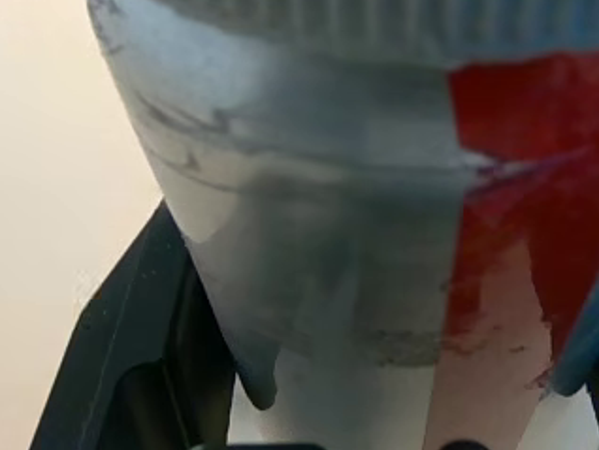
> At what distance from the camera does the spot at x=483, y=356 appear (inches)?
Close to 2.9 in.
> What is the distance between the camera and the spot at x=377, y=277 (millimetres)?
I'd say 64 mm.
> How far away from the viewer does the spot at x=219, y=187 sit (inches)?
Its depth is about 2.4 in.
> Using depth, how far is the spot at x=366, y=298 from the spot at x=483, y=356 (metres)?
Around 0.016 m, point to point.
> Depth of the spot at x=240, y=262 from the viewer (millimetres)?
Depth: 71 mm.
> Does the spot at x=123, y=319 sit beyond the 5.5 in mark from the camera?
no
